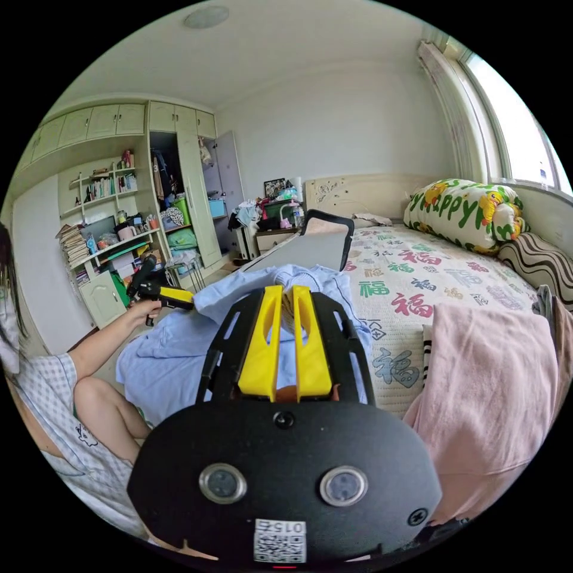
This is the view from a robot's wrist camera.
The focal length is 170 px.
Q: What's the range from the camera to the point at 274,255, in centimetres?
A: about 115.8 cm
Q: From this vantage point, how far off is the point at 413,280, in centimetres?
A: about 54.7 cm
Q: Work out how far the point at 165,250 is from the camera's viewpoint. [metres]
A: about 2.058 m
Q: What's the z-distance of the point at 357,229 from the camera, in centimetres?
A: about 170.8 cm
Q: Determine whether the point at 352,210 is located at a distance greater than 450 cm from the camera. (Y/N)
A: N
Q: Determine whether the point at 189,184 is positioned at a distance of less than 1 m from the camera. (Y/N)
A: N
